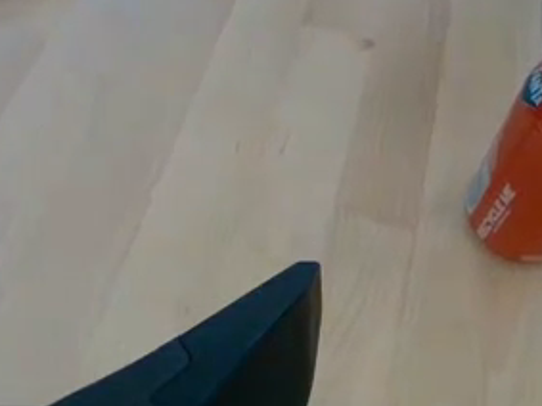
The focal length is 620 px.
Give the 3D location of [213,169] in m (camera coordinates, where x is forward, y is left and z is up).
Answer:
(0.355, 0.030, 0.019)

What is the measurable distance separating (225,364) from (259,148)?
0.965 feet

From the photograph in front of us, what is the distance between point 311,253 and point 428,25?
0.615ft

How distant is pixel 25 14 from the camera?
40.6 cm

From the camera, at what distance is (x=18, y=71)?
38.5 cm

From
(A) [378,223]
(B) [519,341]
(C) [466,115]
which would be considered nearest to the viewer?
(B) [519,341]

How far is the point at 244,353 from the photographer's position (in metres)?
0.074

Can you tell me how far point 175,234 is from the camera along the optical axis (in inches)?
13.25

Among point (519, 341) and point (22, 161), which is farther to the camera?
point (22, 161)

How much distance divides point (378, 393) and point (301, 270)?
0.706 feet

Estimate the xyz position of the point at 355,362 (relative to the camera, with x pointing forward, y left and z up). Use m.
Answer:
(0.304, -0.042, -0.078)

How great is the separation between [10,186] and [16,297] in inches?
2.40

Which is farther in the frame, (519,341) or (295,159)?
(295,159)

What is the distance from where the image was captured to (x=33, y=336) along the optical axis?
1.027 feet

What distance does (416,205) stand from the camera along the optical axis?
344 millimetres

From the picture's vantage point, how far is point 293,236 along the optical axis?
33.6cm

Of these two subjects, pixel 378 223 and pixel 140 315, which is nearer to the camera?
pixel 140 315

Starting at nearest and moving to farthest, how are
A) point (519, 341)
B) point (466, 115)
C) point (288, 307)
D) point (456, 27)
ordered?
point (288, 307) → point (519, 341) → point (466, 115) → point (456, 27)

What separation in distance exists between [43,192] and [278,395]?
289mm

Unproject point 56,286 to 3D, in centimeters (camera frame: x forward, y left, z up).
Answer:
(32.4, 9.9, -3.9)

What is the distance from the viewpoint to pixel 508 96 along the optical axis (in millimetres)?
382

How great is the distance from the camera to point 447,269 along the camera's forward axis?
12.83 inches

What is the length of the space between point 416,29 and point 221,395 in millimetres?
381
